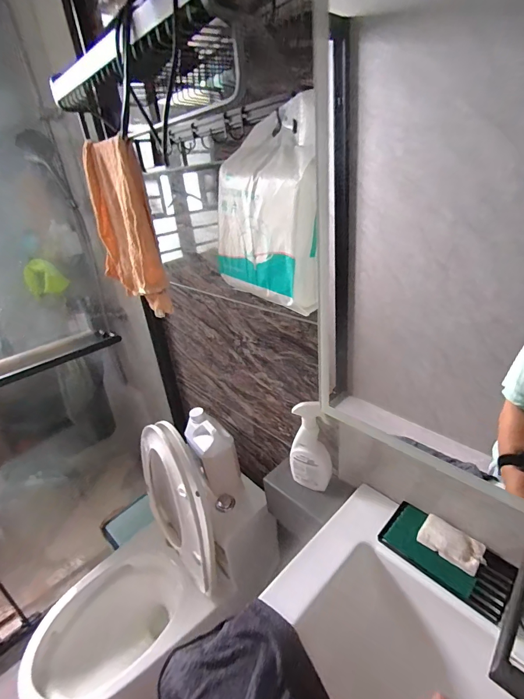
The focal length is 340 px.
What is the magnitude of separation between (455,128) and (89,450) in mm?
2235

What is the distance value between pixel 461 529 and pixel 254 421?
0.61m

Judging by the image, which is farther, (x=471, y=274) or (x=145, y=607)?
(x=471, y=274)

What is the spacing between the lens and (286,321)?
78.8 cm

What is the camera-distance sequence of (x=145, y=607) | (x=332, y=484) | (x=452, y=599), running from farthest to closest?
(x=145, y=607), (x=332, y=484), (x=452, y=599)

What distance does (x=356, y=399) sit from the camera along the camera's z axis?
224.1 centimetres

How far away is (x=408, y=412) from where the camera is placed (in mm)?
2038

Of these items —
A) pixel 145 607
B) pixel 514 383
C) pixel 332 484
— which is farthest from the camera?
pixel 145 607

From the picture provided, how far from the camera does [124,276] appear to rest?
87.0 centimetres

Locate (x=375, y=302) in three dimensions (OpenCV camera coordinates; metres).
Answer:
(0.665, -0.279, 2.017)

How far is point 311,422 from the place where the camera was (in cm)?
75.8

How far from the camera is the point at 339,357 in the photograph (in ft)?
7.91

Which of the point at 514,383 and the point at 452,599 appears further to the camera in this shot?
the point at 514,383

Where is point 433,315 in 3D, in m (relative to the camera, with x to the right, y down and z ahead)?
(0.898, -0.178, 1.798)

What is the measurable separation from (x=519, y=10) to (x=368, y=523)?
5.345 feet

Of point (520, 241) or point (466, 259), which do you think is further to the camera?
point (466, 259)

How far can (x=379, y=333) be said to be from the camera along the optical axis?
2.05 meters

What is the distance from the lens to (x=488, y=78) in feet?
4.14

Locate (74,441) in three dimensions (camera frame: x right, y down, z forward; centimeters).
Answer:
(-94.2, 46.1, 172.7)

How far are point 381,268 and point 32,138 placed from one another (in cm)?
166.3

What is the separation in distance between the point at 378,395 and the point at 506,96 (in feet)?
5.00

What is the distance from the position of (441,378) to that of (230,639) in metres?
1.71

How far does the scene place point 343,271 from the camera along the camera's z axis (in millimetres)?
2118
